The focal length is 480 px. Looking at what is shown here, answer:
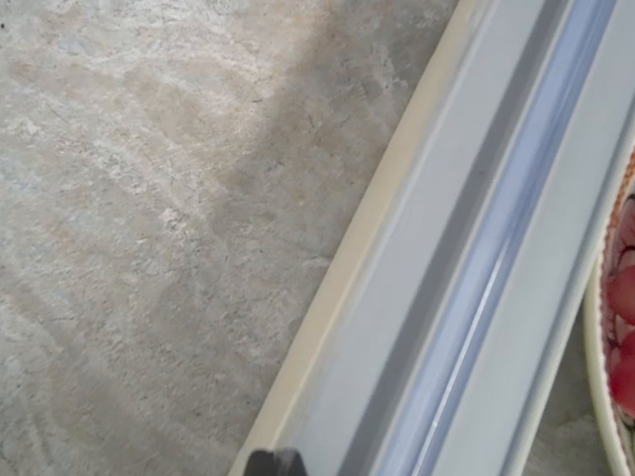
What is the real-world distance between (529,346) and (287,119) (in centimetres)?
10.9

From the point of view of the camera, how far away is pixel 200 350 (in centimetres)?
16.1

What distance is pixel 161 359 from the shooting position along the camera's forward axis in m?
0.159

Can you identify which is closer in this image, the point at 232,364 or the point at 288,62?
the point at 232,364

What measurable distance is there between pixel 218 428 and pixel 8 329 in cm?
7.5

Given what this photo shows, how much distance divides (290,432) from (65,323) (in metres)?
0.098

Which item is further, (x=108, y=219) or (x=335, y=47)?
(x=335, y=47)

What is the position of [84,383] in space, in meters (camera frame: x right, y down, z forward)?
(-0.076, 0.044, 0.154)

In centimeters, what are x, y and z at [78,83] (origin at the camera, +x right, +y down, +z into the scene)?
(-8.9, -5.4, 16.8)

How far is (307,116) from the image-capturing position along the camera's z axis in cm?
18.0

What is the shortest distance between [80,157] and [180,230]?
1.74 inches

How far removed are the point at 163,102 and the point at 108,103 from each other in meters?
0.020

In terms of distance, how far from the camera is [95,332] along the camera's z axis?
157mm

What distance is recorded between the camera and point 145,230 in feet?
0.539

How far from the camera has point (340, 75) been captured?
18.5 centimetres

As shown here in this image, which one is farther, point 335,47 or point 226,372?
point 335,47

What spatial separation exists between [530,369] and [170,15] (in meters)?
0.163

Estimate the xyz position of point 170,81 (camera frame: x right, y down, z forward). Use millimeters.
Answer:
(-56, -55, 174)

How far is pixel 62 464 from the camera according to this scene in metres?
0.149

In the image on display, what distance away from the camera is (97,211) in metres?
0.163

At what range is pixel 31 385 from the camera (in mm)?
151
